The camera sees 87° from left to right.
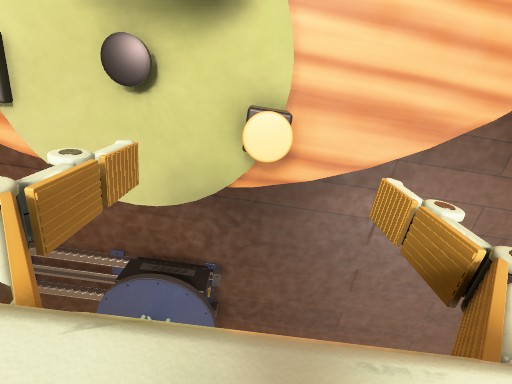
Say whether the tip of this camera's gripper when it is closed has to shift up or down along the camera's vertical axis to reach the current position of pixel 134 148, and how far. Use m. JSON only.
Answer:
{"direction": "up", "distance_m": 0.021}

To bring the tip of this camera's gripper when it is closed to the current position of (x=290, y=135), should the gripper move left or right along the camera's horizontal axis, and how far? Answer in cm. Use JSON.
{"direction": "right", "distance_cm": 3.2}

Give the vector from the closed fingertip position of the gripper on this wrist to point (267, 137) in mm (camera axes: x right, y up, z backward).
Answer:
(9, 46, -70)

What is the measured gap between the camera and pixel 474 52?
30.1cm

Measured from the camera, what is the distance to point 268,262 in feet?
4.291

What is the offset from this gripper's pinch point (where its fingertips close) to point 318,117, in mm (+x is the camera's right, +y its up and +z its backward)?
(75, 83, -130)

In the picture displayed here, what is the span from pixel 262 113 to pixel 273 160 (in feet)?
0.159

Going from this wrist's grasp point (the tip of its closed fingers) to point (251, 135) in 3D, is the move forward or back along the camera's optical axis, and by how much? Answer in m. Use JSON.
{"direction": "forward", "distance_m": 0.070}

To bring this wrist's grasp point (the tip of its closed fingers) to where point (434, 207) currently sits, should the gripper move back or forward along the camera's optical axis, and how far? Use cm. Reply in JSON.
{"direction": "back", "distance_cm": 4.9}

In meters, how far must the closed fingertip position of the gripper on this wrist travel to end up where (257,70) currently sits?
0.165

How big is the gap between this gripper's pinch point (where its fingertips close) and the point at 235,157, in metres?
0.148

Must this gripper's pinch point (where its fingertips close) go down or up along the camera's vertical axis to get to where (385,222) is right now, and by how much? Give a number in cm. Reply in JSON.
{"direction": "down", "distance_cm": 2.9}

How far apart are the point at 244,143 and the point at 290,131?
0.156ft

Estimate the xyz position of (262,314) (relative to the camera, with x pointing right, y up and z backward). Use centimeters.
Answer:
(3.5, -65.3, -143.3)

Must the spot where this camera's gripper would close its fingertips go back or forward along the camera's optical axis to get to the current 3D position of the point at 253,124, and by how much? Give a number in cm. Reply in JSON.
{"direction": "forward", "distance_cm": 6.6}

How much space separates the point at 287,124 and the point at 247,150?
4.8 cm

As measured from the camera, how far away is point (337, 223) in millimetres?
1223

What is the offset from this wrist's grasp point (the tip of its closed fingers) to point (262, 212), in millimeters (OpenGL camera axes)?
(27, -101, -1007)

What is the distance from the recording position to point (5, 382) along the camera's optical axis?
23 mm

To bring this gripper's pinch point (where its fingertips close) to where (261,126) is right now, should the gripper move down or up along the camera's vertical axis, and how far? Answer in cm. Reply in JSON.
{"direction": "up", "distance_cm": 5.6}
